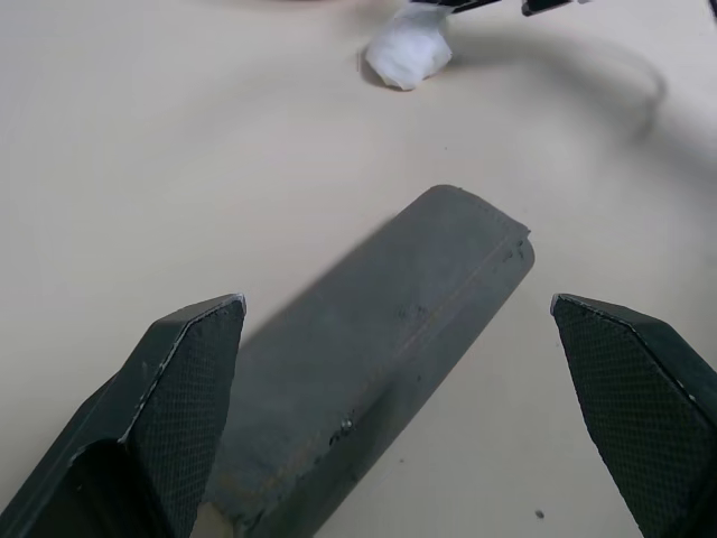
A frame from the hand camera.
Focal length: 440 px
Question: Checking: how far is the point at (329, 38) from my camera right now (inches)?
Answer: The depth is 12.2 in.

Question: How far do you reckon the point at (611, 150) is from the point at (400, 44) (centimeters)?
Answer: That's roughly 14.0 cm.

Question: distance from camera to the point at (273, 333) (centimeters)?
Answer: I'd estimate 13.7 cm.

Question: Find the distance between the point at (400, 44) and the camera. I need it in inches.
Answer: 10.8 in, roughly.

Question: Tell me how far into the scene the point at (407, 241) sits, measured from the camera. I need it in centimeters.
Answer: Estimated at 15.9 cm.

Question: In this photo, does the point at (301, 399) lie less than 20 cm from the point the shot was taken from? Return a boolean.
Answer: true

